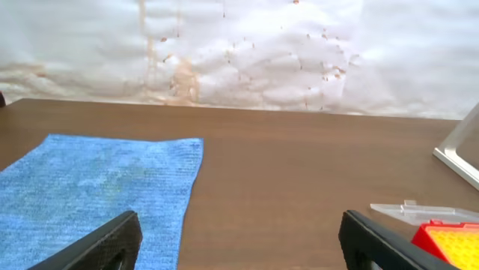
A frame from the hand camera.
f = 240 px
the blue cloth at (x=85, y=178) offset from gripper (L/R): 23.6 centimeters to the left
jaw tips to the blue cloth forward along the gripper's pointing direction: 20.7 centimeters
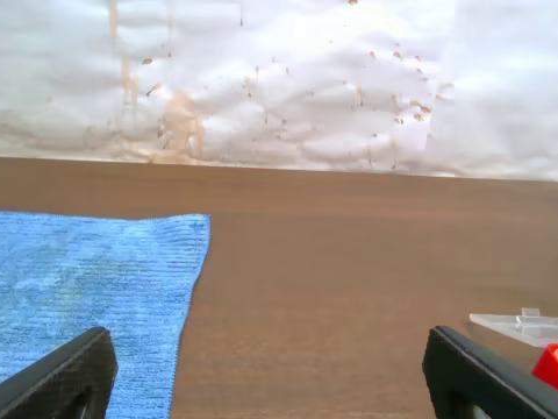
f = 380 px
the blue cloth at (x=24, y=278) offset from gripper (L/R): 24.0 centimeters to the left
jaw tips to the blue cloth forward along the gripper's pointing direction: 20.6 centimeters
